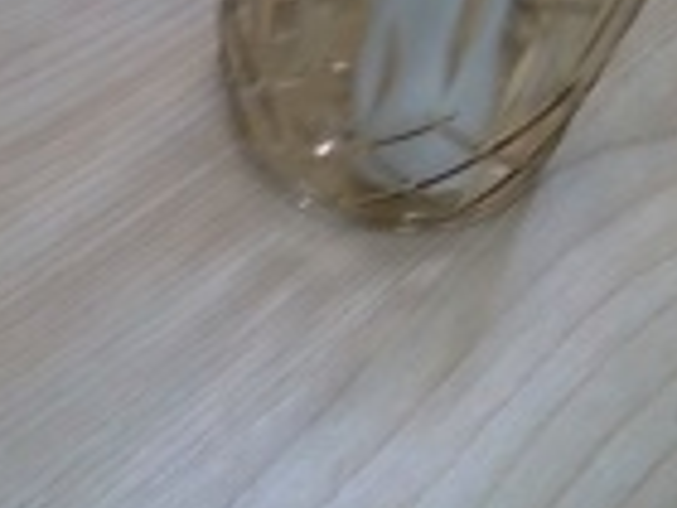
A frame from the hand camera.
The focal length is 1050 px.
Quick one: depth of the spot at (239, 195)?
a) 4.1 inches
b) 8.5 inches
b

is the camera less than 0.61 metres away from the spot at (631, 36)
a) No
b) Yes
b

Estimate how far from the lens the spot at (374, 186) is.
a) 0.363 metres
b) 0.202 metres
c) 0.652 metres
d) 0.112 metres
b

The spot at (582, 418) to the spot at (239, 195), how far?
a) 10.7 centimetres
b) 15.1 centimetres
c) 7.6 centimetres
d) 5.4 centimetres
c

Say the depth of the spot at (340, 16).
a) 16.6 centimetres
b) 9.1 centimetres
a

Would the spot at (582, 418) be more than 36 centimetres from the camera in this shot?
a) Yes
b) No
b

